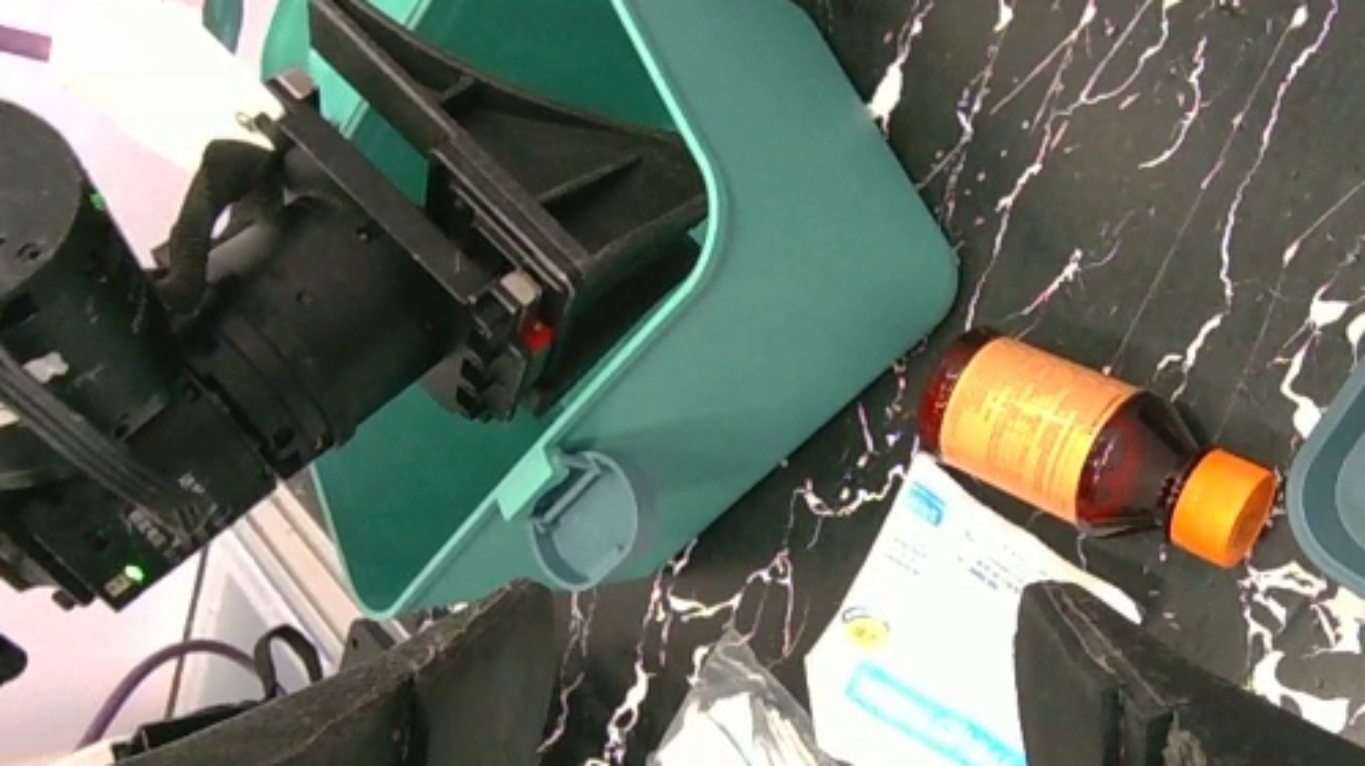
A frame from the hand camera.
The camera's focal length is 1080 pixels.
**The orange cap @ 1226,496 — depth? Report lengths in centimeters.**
27.7

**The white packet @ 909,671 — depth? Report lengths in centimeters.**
35.9

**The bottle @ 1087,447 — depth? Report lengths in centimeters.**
29.2

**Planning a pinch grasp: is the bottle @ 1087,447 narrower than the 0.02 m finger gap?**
Nope.

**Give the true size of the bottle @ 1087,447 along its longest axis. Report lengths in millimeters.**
101

